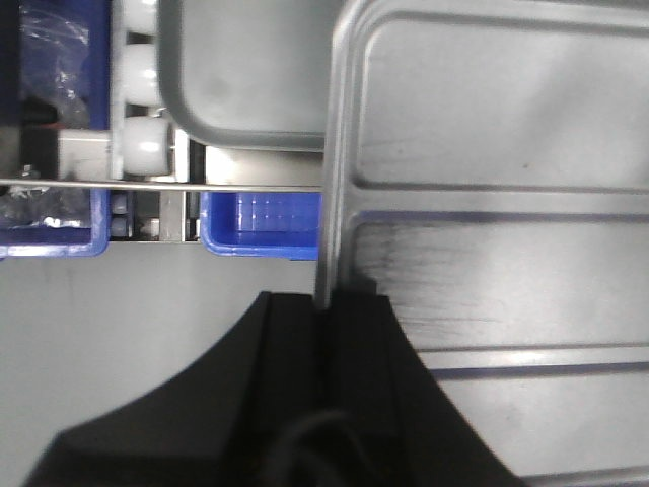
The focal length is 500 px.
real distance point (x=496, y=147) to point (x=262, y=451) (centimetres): 9.8
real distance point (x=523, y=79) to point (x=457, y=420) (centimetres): 9.4
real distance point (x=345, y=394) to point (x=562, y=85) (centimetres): 10.4
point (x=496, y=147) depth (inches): 5.2
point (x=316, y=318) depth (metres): 0.107
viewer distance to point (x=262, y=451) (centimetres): 7.2
